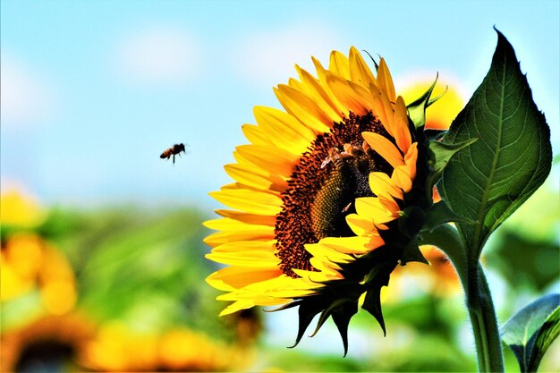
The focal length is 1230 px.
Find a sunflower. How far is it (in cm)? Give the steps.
Position in the image: (323, 195)
Edges: (275, 305), (382, 58)
Size in the image = √((382 - 275)² + (305 - 58)²) = 269 px
True size ≈ 13.6 cm
Depth = focal length · true size / size in the image = 1230 · 13.6 / 269 = 62.2 cm
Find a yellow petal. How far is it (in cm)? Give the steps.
Position in the image: (241, 276)
Edges: (207, 281), (281, 271)
Size in the image = √((281 - 207)² + (281 - 271)²) = 75 px
True size ≈ 3.9 cm
Depth = focal length · true size / size in the image = 1230 · 3.9 / 75 = 64.0 cm
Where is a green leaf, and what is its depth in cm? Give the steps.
Position in the image: (496, 150)
Edges: (476, 256), (512, 46)
Size in the image = √((512 - 476)² + (256 - 46)²) = 213 px
True size ≈ 9.8 cm
Depth = focal length · true size / size in the image = 1230 · 9.8 / 213 = 56.6 cm
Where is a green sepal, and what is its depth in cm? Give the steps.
Position in the image: (421, 106)
Edges: (414, 126), (436, 75)
Size in the image = √((436 - 414)² + (126 - 75)²) = 56 px
True size ≈ 2.6 cm
Depth = focal length · true size / size in the image = 1230 · 2.6 / 56 = 57.1 cm
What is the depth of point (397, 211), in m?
0.56
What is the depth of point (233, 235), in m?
0.66
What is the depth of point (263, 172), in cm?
66.7
